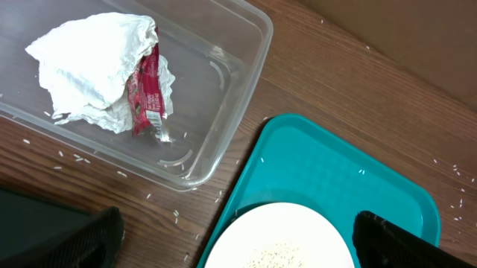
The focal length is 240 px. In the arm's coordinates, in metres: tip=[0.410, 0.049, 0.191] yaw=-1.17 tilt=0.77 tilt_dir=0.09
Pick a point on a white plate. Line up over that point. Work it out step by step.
White plate: pixel (280, 227)
Going straight down, the gripper lands at: (188, 206)
Offset right in the image ≈ 0.109 m
Offset up in the image ≈ -0.022 m
Image right, in the arm's axes = (cos(yaw), sin(yaw)) = (cos(-1.17), sin(-1.17)) = (0.390, -0.921)
Image up, in the arm's axes = (-sin(yaw), cos(yaw)) = (0.921, 0.390)
Move = offset right × image right + offset up × image up = 0.109 × (0.390, -0.921) + (-0.022) × (0.921, 0.390) = (0.022, -0.109) m
Target = tip + move = (0.410, 0.049) + (0.022, -0.109) = (0.432, -0.060) m
Distance to move = √(0.022² + (-0.109)²) = 0.111 m
Lined up already (within 0.02 m)? 0.111 ≥ 0.02, so no
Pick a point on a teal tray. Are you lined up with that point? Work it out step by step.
Teal tray: pixel (307, 174)
Going straight down, the gripper lands at: (188, 206)
Offset right in the image ≈ 0.155 m
Offset up in the image ≈ 0.043 m
Image right, in the arm's axes = (cos(yaw), sin(yaw)) = (cos(-1.17), sin(-1.17)) = (0.390, -0.921)
Image up, in the arm's axes = (-sin(yaw), cos(yaw)) = (0.921, 0.390)
Move = offset right × image right + offset up × image up = 0.155 × (0.390, -0.921) + 0.043 × (0.921, 0.390) = (0.100, -0.126) m
Target = tip + move = (0.410, 0.049) + (0.100, -0.126) = (0.510, -0.077) m
Distance to move = √(0.100² + (-0.126)²) = 0.161 m
Lined up (within 0.02 m)? 0.161 ≥ 0.02, so no
